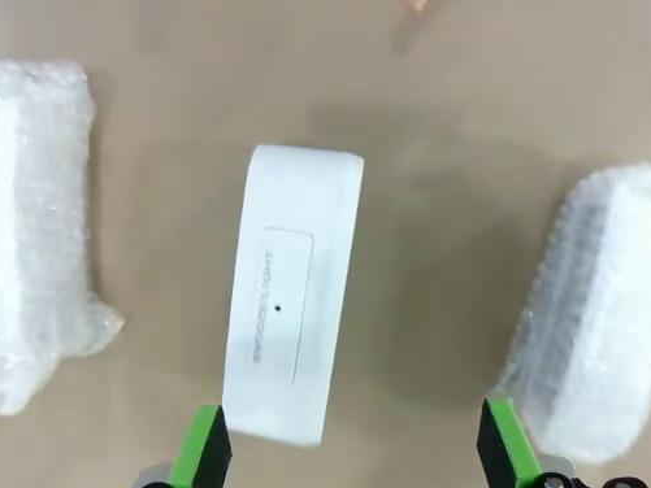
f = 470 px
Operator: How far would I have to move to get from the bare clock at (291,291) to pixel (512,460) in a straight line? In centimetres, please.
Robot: 11.5
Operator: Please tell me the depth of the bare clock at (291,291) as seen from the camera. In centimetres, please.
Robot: 19.3
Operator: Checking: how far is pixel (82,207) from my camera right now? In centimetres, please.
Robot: 24.7
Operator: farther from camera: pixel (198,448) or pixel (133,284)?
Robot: pixel (133,284)
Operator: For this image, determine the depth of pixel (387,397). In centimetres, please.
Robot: 27.2
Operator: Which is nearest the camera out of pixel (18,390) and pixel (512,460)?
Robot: pixel (512,460)
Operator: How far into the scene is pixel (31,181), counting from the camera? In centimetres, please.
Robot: 20.0
